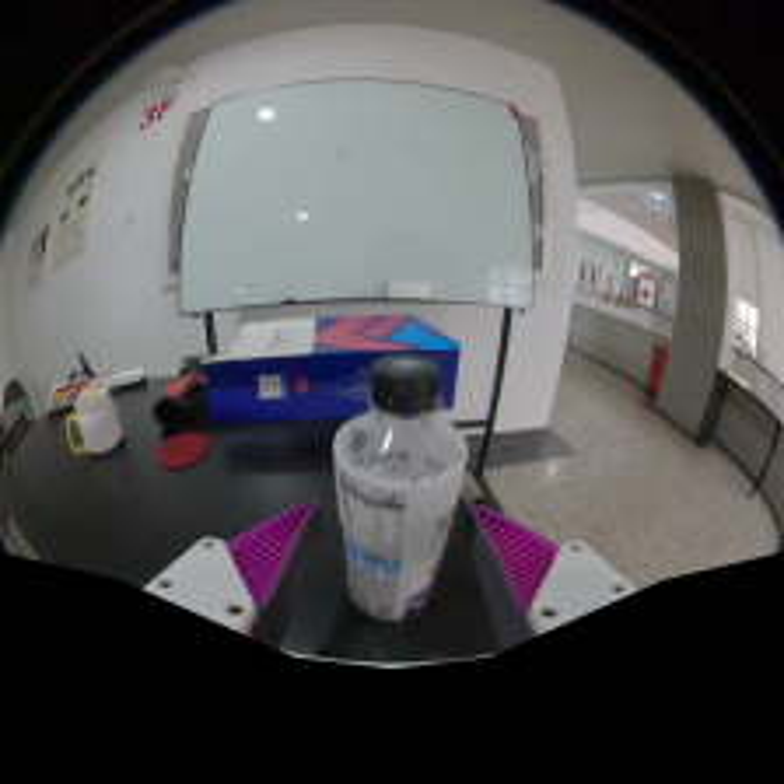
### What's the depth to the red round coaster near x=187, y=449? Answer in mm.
Roughly 359 mm.

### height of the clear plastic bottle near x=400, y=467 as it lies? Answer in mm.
It's 191 mm tall.

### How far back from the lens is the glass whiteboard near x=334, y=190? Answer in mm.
About 784 mm.

